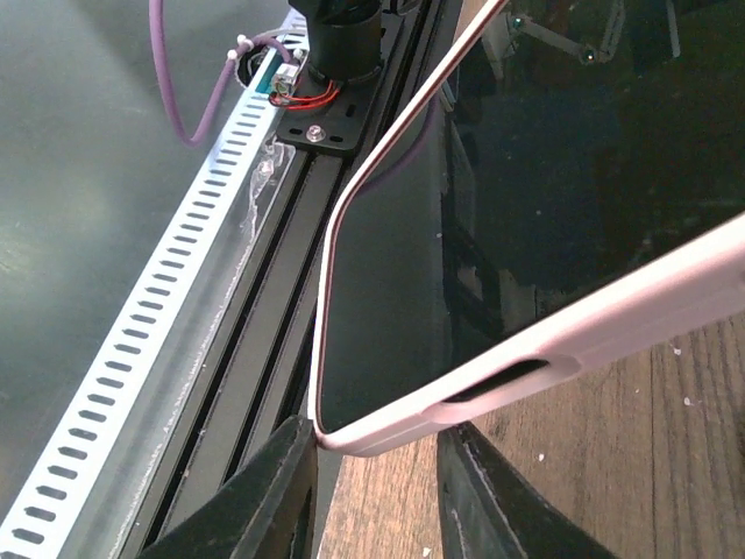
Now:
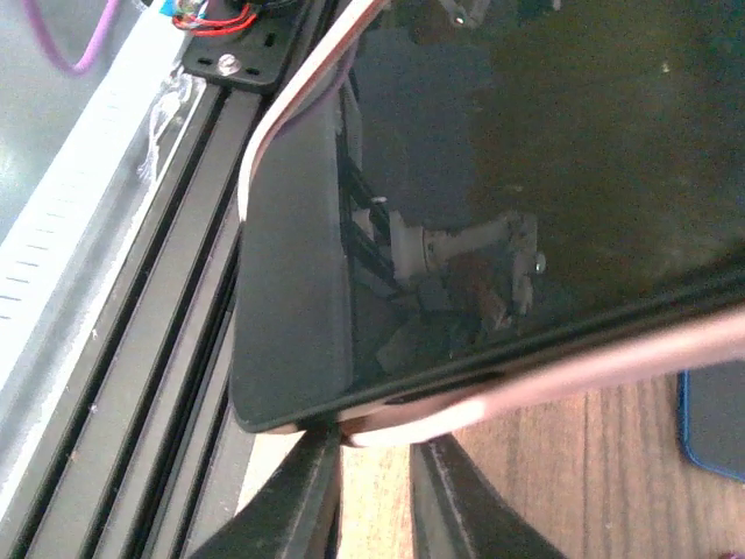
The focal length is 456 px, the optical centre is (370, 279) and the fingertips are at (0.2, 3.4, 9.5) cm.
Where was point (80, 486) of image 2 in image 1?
[192, 499]
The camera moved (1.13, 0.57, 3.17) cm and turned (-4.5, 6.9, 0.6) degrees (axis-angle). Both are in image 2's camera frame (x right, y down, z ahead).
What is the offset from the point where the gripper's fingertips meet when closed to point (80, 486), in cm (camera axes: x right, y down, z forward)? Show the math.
In image 1: (192, 499)
Lens distortion: small
Without the rotation = (192, 499) rotated by (4.5, -6.9, -0.6) degrees = (135, 469)
Parallax in x = 135 - 80 = 55 px
Pixels from centre = 135 - 370 = -235 px
Depth = (focal length * move right - pixels from centre * move ahead) / parallax = (456 * 1.13 - (-235) * 3.17) / 55 = (515.28 - (-744.95)) / 55 = 1260.23 / 55 = 22.9 cm
Right of the camera: about -14.8 cm
Down from the camera: about 10.5 cm
Offset = (right, down, depth) - fingertips = (-14.8, 10.5, 22.9) - (0.2, 3.4, 9.5) = (-15.0, 7.1, 13.4) cm
Would closing now pinch that exact spot? no
